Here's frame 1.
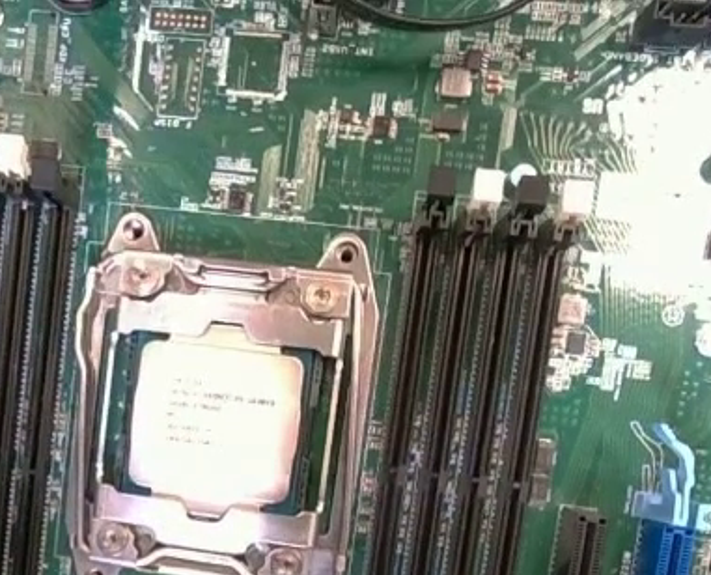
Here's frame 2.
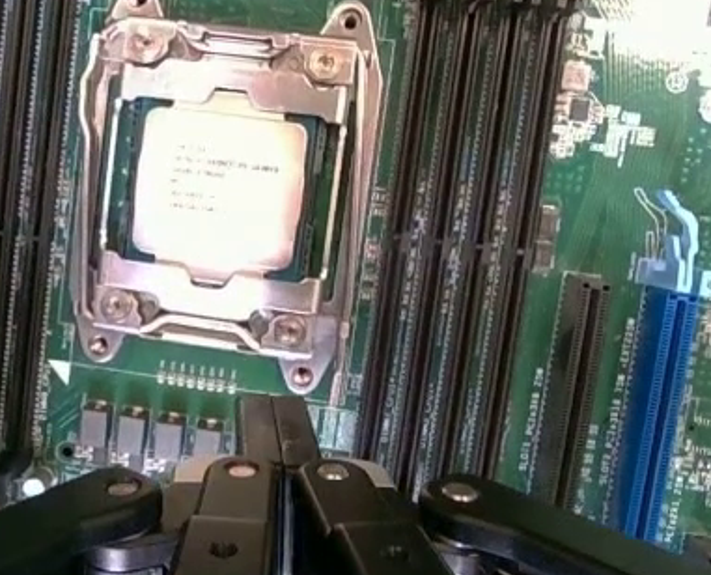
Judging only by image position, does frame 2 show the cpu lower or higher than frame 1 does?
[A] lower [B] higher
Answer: [B] higher
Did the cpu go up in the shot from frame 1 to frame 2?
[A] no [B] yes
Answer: [B] yes
